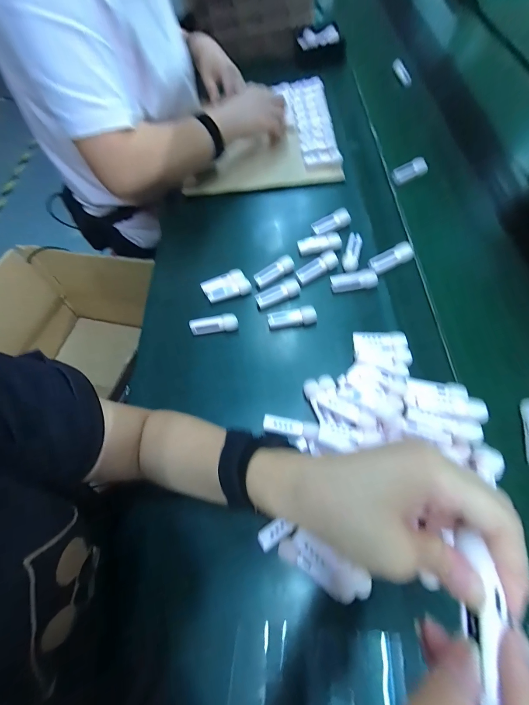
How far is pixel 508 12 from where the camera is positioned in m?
0.91

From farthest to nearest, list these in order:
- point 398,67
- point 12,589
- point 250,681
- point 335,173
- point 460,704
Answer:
point 398,67 > point 335,173 > point 250,681 > point 12,589 > point 460,704

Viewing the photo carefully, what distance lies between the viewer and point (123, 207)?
61.8 centimetres

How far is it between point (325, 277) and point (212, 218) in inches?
9.91

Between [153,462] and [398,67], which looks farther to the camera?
[398,67]

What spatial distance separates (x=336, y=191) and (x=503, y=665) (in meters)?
0.58

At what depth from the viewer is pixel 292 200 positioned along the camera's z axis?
21.21 inches

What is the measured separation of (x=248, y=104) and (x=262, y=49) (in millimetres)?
458

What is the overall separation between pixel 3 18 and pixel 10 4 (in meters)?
0.03

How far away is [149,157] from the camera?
1.397ft

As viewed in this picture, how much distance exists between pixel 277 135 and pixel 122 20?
278mm

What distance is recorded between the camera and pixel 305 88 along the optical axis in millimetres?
651

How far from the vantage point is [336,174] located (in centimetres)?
53.0

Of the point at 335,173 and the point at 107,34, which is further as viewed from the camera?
the point at 335,173

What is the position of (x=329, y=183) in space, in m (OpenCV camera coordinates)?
(0.118, -0.306, 0.530)

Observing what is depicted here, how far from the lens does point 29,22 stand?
0.34 m

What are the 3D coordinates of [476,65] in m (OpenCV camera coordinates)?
(0.767, -1.039, 1.058)

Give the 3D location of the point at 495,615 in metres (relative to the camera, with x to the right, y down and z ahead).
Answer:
(0.095, 0.108, 0.120)

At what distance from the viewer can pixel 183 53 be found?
0.57 metres

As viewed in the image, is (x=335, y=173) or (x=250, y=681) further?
(x=335, y=173)

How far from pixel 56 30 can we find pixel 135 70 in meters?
0.12

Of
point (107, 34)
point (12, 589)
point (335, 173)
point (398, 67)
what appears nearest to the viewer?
point (12, 589)

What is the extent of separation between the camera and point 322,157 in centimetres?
54.1
